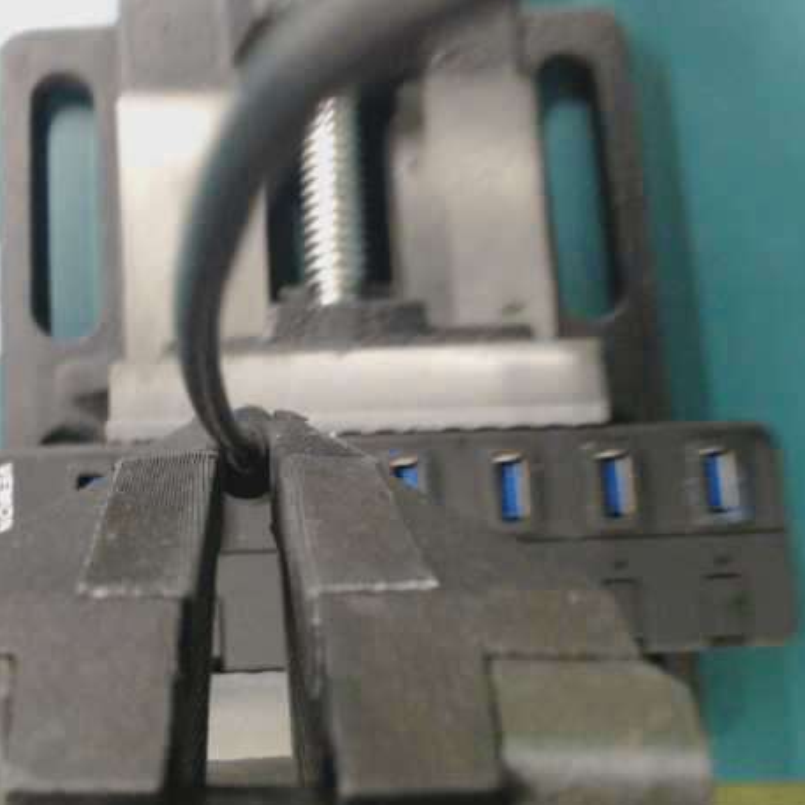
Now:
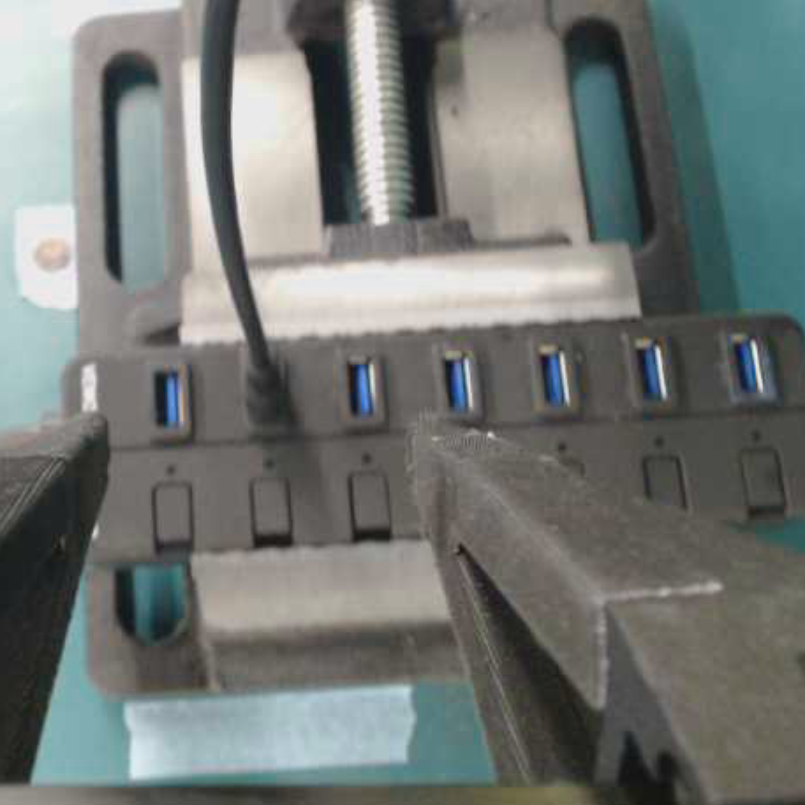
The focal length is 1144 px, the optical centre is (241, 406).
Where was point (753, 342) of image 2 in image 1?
[724, 456]
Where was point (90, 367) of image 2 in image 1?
[6, 467]
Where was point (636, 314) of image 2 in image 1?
[601, 420]
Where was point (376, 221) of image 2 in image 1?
[324, 298]
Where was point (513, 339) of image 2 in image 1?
[468, 443]
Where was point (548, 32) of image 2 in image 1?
[520, 76]
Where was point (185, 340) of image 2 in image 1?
[112, 436]
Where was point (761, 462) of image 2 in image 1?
[725, 589]
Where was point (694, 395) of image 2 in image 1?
[660, 513]
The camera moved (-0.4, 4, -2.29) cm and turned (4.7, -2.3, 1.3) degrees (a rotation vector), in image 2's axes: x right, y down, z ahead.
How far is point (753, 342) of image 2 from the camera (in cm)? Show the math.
Same point in image 1: (724, 456)
Lens distortion: small
Corrected for the turn = (724, 456) rotated by (-4.7, 2.3, -1.3) degrees = (785, 541)
Shift in y = 541 - 342 = 199 px
Pixels from centre = 541 - 406 = 135 px
Depth = (focal length * move down - pixels from centre * move ahead) / shift = (1144 * 4 - 135 * (-2.29)) / 199 = (4576 - (-309.15)) / 199 = 4885.15 / 199 = 24.5 cm
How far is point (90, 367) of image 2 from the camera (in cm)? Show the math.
Same point in image 1: (6, 467)
Lens distortion: small
Corrected for the turn = (6, 467) rotated by (-4.7, 2.3, -1.3) degrees = (54, 566)
Shift in y = 566 - 367 = 199 px
Pixels from centre = 566 - 406 = 160 px
Depth = (focal length * move down - pixels from centre * move ahead) / shift = (1144 * 4 - 160 * (-2.29)) / 199 = (4576 - (-366.4)) / 199 = 4942.4 / 199 = 24.8 cm
